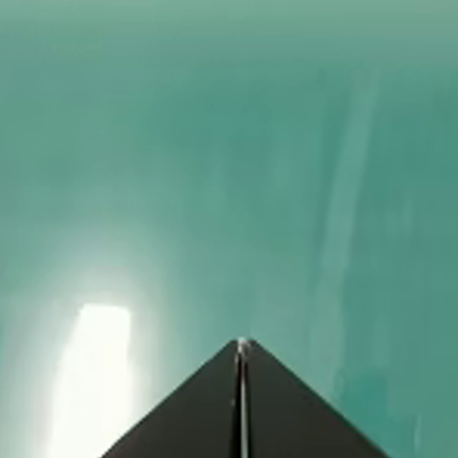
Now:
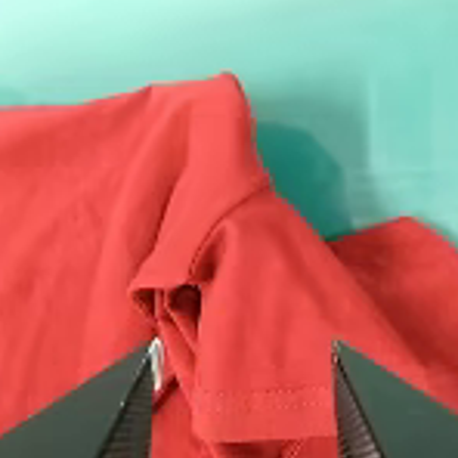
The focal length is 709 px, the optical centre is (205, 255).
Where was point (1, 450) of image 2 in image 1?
on the gripper
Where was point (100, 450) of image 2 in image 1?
on the gripper
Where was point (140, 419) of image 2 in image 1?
on the gripper
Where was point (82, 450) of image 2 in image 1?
on the gripper
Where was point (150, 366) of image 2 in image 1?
on the gripper
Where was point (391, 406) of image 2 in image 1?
on the gripper
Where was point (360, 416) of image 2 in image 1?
on the gripper
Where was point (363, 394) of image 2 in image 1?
on the gripper
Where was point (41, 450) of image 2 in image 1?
on the gripper
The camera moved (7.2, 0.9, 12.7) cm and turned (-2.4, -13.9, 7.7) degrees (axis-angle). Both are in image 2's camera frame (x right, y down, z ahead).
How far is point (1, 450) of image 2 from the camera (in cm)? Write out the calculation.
In image 1: it moves with the camera, so can't triangulate
Depth ≈ 11.3 cm
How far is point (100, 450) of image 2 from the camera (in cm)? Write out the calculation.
In image 1: it moves with the camera, so can't triangulate
Depth ≈ 12.3 cm
